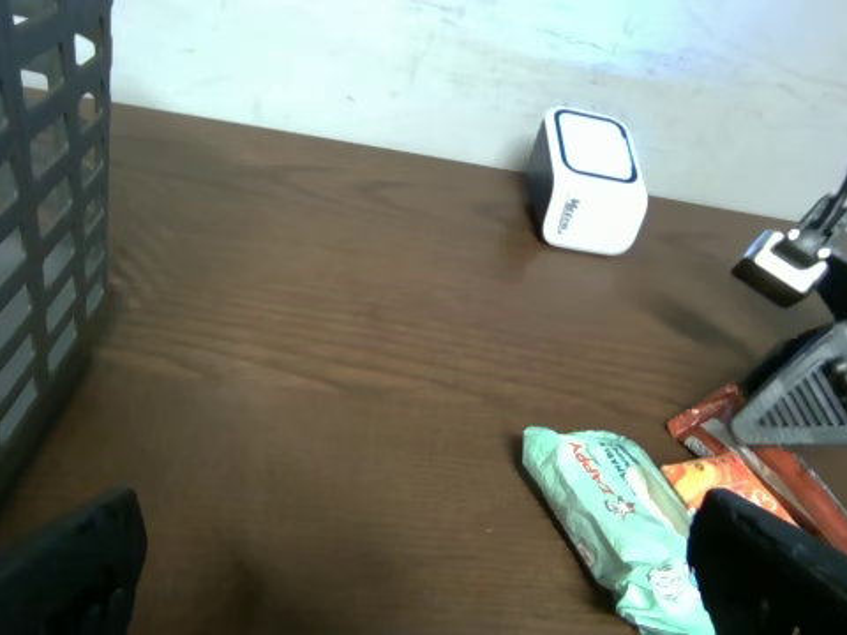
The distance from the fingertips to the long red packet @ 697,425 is 0.31 metres.
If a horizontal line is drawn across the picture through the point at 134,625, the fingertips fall above it.
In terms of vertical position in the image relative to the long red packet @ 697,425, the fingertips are further down.
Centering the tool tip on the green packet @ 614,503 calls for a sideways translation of 0.09 metres to the right.
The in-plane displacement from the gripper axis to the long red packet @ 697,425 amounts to 0.17 metres to the right and 0.14 metres down.
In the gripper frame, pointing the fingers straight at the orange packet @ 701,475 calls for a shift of 0.15 metres to the right and 0.13 metres down.
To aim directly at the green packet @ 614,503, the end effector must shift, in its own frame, down.
